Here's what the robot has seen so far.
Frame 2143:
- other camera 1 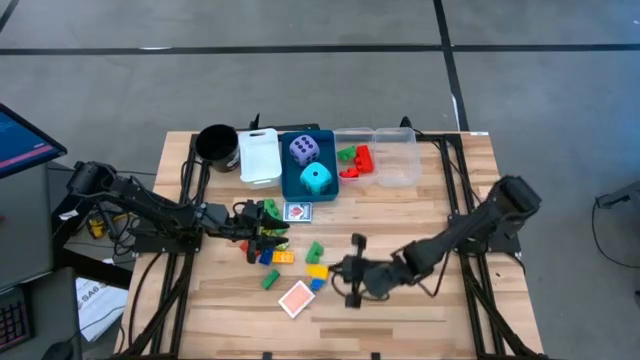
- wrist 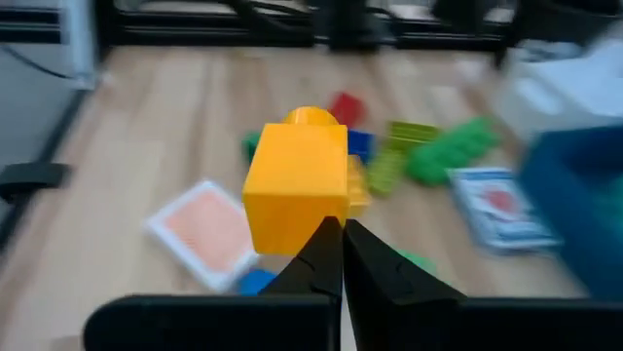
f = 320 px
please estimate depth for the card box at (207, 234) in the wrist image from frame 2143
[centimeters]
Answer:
25.9
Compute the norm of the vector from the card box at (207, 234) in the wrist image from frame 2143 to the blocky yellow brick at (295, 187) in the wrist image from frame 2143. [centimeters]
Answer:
18.0
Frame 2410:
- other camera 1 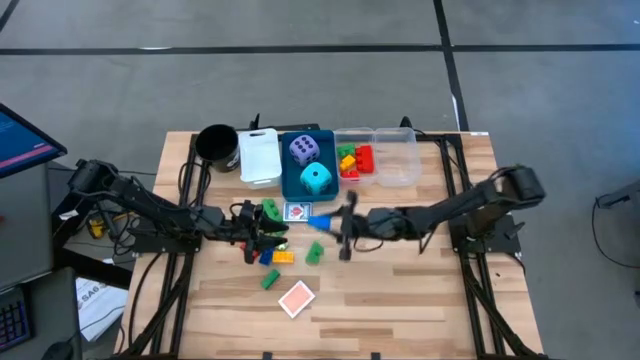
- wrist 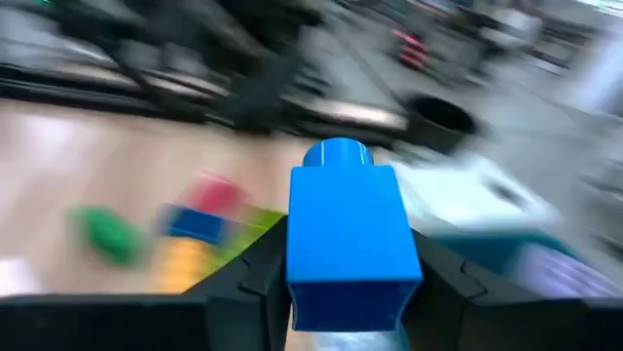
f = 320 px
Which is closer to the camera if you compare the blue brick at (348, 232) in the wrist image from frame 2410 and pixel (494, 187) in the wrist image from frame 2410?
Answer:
blue brick at (348, 232) in the wrist image from frame 2410
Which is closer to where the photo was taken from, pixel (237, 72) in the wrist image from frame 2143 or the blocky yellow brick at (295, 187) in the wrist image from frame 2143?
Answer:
blocky yellow brick at (295, 187) in the wrist image from frame 2143
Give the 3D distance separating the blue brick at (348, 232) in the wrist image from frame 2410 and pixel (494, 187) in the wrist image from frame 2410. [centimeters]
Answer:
47.5
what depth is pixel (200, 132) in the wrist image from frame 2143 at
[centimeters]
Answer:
36.1
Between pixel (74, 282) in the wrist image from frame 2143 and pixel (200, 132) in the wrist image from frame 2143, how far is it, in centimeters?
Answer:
18.6
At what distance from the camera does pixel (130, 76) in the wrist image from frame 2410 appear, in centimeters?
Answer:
45.0
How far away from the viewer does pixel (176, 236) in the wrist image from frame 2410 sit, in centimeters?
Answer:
30.7
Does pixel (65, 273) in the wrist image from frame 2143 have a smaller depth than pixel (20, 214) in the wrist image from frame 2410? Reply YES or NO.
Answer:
YES
